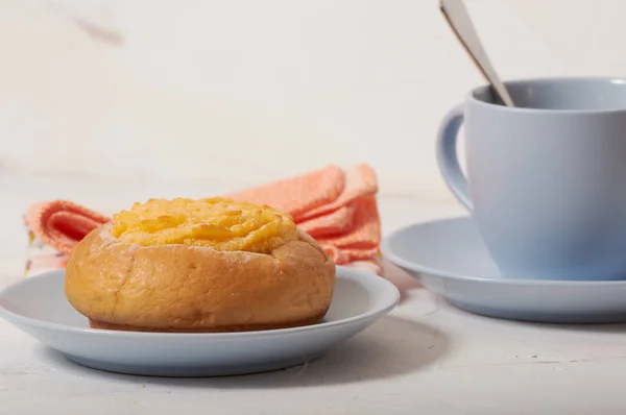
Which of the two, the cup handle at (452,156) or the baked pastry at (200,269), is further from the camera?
the cup handle

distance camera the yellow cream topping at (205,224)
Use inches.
about 28.8 inches

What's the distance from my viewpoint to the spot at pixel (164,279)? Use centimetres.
about 71.3 centimetres

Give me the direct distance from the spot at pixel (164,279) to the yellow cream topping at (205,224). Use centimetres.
about 3.0 centimetres

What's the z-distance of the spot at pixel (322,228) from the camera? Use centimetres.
about 87.5 centimetres

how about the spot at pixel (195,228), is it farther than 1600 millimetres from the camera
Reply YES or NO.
NO

